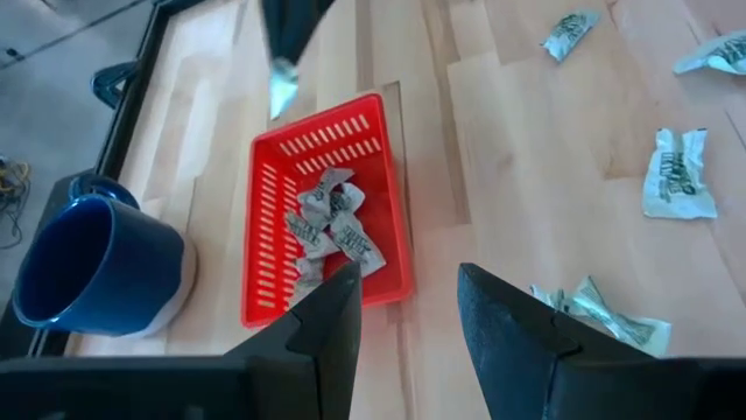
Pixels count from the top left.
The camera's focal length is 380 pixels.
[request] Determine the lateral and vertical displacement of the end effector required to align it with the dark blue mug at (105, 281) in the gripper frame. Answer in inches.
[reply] 8.0 inches left, 3.2 inches down
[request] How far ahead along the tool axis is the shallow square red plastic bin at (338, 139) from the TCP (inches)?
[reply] 8.2 inches
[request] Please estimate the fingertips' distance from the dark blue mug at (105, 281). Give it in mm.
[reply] 259 millimetres
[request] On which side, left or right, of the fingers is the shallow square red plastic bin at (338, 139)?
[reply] left
